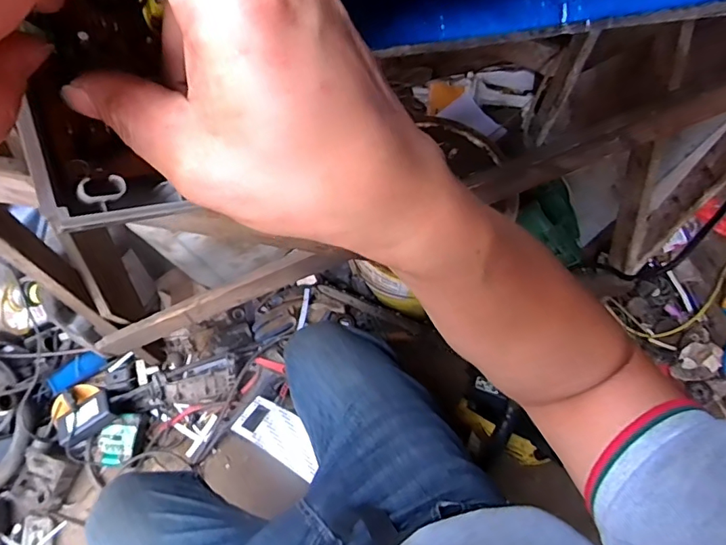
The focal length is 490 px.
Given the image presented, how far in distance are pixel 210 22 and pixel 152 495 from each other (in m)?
0.659

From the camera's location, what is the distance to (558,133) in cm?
104.8

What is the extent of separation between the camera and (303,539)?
581 millimetres

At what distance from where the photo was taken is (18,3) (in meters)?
0.111

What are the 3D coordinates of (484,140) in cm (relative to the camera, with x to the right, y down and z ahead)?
(20.4, -22.2, 82.6)

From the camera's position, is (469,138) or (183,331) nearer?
(469,138)

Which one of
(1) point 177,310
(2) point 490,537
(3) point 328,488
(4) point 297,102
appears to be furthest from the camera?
(1) point 177,310

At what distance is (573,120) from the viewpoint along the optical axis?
98.2cm

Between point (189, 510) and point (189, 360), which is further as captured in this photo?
point (189, 360)

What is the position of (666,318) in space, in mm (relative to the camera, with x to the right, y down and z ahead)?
(621, 95, 1006)

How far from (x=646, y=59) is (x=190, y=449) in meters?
0.988

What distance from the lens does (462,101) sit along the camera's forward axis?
1143mm

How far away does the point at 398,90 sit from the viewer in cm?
122.6

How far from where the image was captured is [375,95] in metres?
0.152

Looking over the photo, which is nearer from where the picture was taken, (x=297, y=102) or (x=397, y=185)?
(x=297, y=102)

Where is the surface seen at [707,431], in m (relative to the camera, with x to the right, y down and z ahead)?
(0.182, 0.084, 0.260)

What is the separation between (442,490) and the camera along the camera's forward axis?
0.598 metres

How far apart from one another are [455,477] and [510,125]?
0.851 metres

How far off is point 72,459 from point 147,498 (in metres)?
0.344

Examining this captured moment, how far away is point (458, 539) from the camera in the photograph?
471mm

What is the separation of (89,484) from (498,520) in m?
0.785

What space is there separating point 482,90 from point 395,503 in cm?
92.0

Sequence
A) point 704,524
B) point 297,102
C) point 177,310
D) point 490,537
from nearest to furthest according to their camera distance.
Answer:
point 297,102, point 704,524, point 490,537, point 177,310
